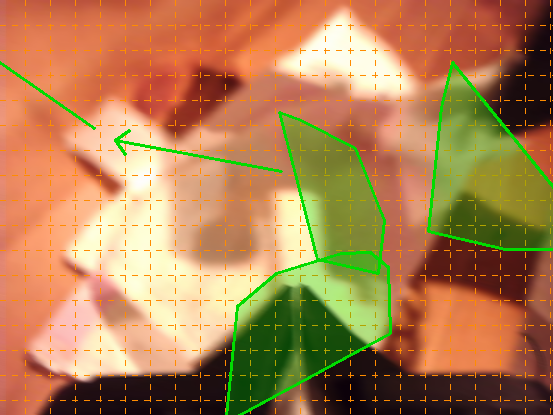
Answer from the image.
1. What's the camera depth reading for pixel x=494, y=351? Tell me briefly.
Looks like 8.7 inches.
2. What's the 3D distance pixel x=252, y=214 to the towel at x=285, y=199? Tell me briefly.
roughly 0.8 inches
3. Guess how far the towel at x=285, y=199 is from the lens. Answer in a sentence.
I'd say 7.5 inches.
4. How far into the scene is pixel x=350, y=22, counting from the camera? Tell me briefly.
11.1 inches from the camera.
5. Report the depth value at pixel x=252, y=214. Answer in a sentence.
It's roughly 7.0 inches from the lens.
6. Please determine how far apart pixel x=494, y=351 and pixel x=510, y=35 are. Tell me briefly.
About 11.7 inches, straight-line.
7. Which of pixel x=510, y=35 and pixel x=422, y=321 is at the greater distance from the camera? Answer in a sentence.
Pixel x=510, y=35 is farther.
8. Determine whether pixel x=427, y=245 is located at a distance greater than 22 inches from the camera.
no
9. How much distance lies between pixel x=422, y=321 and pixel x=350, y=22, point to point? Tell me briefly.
8.2 inches or so.
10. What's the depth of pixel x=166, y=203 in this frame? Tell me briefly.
Looks like 6.7 inches.
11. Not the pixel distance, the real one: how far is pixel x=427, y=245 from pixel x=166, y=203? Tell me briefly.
About 5.9 inches, straight-line.
